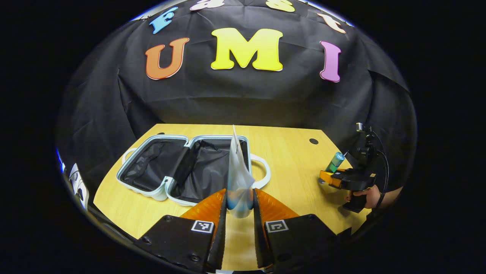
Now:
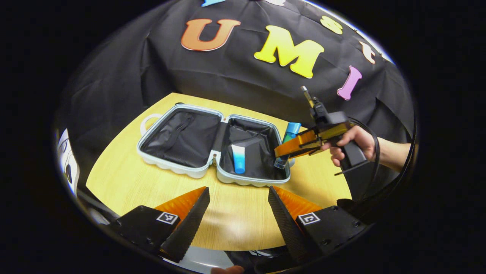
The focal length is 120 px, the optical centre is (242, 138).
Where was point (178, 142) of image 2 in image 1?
[146, 171]
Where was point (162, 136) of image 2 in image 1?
[137, 166]
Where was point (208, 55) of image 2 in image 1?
[172, 80]
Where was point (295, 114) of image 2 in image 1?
[280, 116]
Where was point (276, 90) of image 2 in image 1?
[248, 96]
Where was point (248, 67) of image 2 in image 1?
[211, 80]
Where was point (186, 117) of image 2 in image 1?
[159, 146]
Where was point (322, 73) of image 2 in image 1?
[293, 60]
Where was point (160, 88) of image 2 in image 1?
[146, 121]
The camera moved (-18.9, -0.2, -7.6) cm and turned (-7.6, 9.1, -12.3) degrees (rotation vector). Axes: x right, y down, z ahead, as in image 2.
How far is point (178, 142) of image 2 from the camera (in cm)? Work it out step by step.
Match in image 1: (146, 171)
Lens distortion: too large to triangulate
Estimated depth ≈ 32.7 cm
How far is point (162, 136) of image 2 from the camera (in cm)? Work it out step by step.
Match in image 1: (137, 166)
Lens distortion: too large to triangulate
Estimated depth ≈ 31.7 cm
